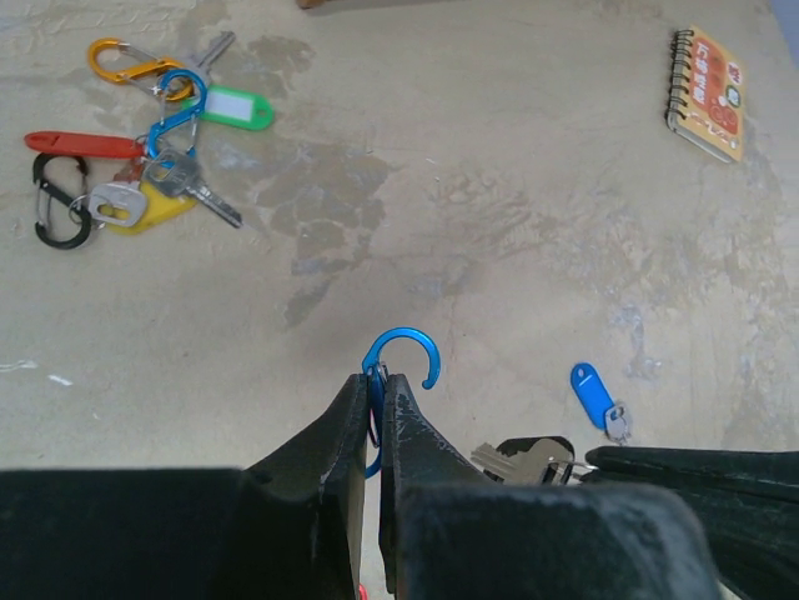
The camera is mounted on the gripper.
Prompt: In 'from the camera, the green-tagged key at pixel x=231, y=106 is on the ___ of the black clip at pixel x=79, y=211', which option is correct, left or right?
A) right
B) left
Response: A)

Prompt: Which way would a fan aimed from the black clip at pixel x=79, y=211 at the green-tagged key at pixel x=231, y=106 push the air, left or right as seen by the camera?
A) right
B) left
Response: A)

